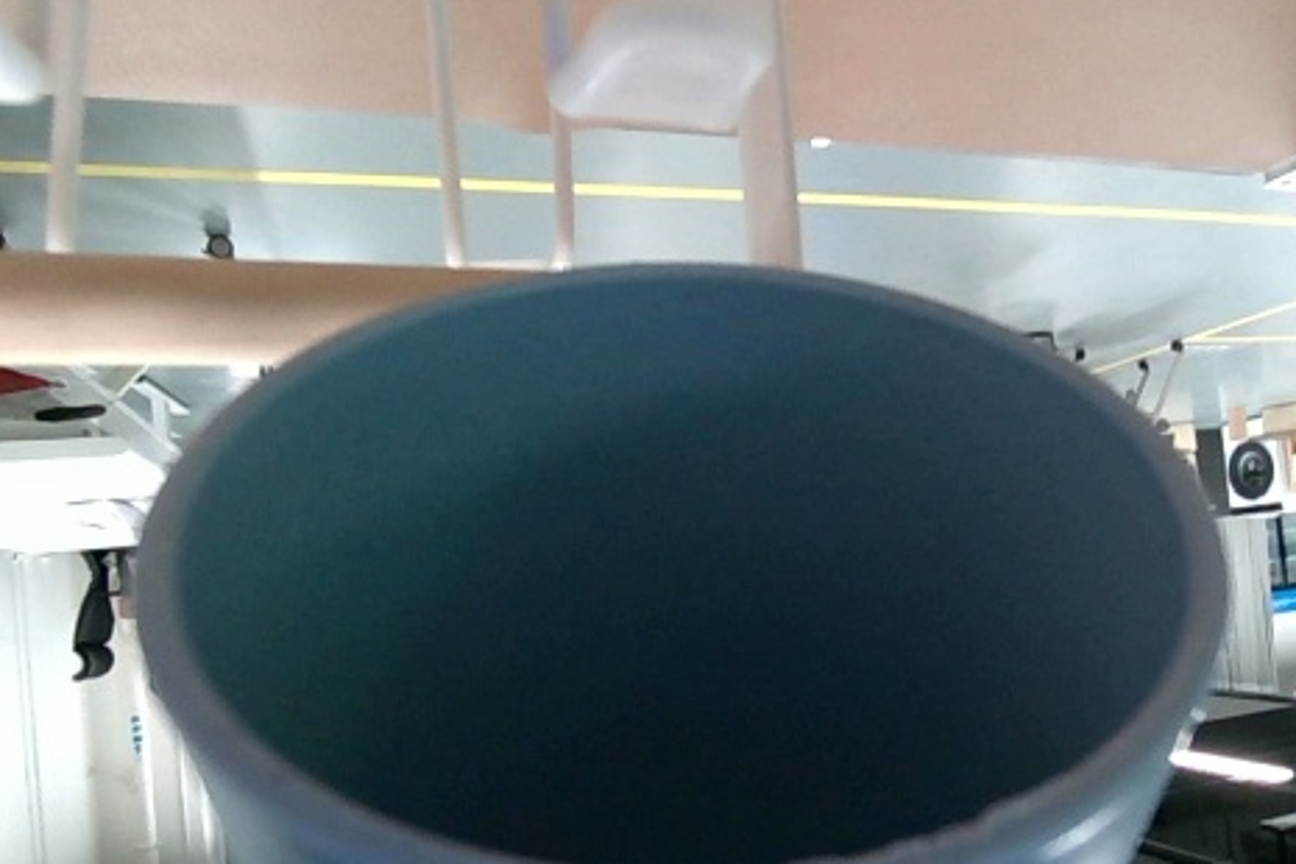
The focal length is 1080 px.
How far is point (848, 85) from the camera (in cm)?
47.9
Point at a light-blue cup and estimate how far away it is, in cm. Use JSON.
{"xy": [675, 709], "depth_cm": 16.2}
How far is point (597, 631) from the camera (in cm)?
15.2
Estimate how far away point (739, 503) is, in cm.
14.3
